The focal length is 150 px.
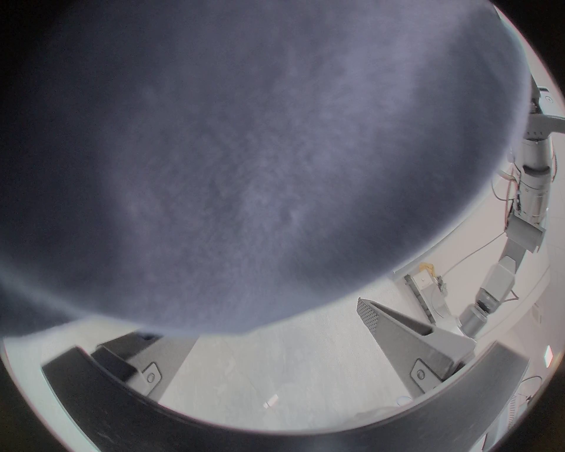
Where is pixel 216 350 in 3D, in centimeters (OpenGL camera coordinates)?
(-15.9, -30.5, -28.8)

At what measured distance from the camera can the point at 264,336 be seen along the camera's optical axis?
1.268 feet

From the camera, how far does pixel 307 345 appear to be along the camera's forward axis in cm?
43.8

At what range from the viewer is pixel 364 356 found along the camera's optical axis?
1.724 ft

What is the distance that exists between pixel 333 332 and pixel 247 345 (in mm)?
390

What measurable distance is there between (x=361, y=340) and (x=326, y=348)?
10.96 inches

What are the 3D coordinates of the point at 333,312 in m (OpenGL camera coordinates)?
(0.234, -0.398, -0.620)

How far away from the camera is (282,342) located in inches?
15.74

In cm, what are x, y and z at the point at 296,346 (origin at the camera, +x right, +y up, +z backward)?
(4.5, -39.1, -41.5)

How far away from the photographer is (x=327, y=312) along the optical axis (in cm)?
60.1

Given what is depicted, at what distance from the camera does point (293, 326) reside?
18.22 inches

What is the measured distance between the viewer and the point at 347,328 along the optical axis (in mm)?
597

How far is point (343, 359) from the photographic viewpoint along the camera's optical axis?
46.4 centimetres

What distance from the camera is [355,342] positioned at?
565 mm
